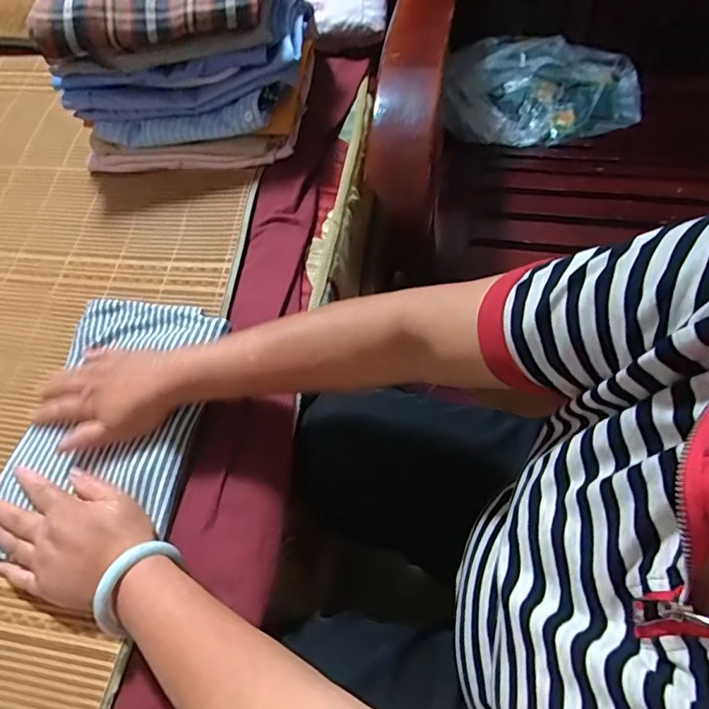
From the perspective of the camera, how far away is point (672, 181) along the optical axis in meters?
0.756

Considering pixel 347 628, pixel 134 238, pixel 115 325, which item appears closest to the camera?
pixel 347 628

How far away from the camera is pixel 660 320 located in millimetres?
262

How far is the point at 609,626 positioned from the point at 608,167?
69.2 cm

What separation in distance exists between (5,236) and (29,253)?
0.170ft

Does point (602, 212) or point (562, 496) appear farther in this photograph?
point (602, 212)

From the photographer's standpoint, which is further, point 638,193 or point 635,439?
point 638,193

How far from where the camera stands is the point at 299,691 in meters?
0.317

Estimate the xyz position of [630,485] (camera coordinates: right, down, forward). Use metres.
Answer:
(0.142, 0.068, 0.269)

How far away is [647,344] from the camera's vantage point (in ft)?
0.893

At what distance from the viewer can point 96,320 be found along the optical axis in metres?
0.565

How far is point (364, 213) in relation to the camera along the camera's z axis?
2.255 feet

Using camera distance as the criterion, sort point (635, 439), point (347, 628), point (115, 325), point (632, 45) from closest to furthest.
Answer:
1. point (635, 439)
2. point (347, 628)
3. point (115, 325)
4. point (632, 45)

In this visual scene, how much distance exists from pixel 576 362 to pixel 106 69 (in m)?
0.610

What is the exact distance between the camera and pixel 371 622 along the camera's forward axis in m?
0.519

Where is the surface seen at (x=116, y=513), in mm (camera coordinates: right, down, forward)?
(-204, 136, 446)

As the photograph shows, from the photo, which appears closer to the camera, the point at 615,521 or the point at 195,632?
the point at 615,521

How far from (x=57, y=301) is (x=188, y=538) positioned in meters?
0.344

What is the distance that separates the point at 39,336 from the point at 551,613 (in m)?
0.583

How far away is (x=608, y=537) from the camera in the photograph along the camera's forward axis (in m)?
0.281

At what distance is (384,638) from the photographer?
494 millimetres

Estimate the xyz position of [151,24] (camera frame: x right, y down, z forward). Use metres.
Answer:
(-0.214, -0.348, 0.550)

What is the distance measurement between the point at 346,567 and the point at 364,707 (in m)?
0.260
